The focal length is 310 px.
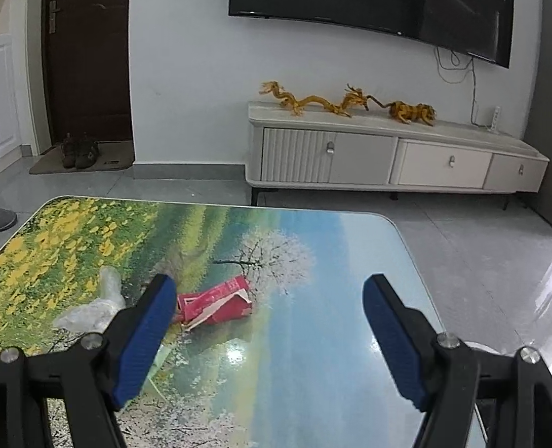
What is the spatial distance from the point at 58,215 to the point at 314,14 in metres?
1.240

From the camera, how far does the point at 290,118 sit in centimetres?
116.0

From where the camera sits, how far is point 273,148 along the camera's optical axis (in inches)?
46.91

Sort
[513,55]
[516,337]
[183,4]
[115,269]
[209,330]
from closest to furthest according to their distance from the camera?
[209,330]
[115,269]
[516,337]
[183,4]
[513,55]

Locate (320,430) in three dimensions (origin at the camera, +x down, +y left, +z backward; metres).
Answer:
(0.161, -0.035, -0.201)

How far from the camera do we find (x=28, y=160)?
168.0cm

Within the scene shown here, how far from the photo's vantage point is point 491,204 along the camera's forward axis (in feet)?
5.131

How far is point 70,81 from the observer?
1712 millimetres

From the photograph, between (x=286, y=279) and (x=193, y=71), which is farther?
(x=193, y=71)

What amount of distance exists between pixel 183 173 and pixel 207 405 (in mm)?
1449

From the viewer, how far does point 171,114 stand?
54.17 inches

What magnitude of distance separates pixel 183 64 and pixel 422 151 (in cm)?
116.0

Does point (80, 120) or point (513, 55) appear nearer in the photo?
point (513, 55)

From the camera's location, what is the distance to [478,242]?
123.5 cm

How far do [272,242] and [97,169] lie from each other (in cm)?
162.3

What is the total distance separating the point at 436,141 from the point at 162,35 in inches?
52.95

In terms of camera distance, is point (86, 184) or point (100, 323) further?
point (86, 184)

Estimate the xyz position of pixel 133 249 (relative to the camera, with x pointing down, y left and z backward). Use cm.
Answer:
(3.6, 18.0, -36.6)

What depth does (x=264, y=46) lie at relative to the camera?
1.225 metres

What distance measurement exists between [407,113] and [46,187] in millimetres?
1934

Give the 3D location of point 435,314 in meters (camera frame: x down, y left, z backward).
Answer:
(0.104, -0.177, -0.304)

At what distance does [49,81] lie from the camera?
168.5 centimetres

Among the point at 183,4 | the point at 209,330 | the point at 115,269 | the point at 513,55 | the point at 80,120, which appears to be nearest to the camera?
the point at 209,330
